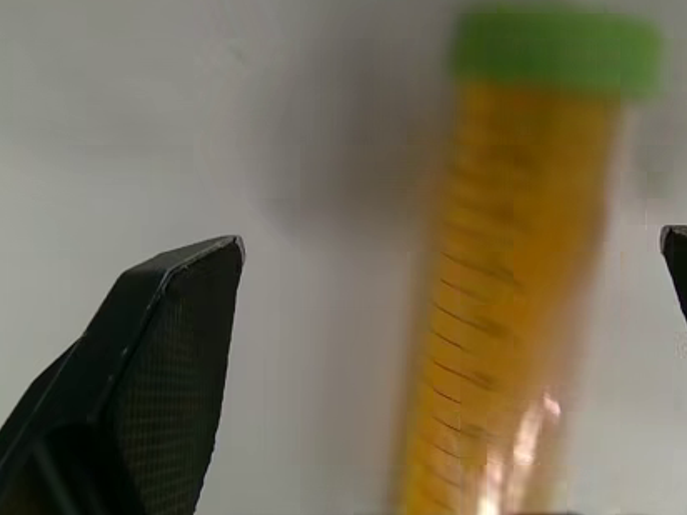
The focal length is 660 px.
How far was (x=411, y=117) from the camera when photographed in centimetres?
12.2

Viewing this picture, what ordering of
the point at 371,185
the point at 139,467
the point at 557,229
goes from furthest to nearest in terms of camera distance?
the point at 371,185, the point at 557,229, the point at 139,467

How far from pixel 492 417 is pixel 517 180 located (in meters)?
0.038

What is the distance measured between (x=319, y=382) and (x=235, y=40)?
0.068 metres

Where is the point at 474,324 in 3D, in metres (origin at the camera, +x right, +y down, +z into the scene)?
(0.022, 0.011, 0.110)

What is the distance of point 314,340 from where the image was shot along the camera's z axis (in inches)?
5.16

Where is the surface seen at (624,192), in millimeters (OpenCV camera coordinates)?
(51, -12, 115)

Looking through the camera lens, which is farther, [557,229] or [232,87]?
[232,87]

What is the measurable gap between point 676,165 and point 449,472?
67 mm

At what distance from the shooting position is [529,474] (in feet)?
0.345

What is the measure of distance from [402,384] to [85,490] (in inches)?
2.99

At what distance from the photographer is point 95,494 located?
6.6 cm

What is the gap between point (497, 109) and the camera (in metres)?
0.102

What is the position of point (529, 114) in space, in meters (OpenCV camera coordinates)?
(0.029, -0.022, 0.099)

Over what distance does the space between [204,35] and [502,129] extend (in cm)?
6.0

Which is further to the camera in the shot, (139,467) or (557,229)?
(557,229)

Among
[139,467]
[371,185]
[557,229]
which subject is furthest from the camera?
[371,185]

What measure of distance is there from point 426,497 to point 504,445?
0.016 metres

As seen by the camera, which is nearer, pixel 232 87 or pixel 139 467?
pixel 139 467

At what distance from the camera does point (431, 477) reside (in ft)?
0.354

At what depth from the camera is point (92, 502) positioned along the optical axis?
0.066m

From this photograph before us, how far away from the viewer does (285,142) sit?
4.97 inches

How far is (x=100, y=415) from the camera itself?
2.50 inches
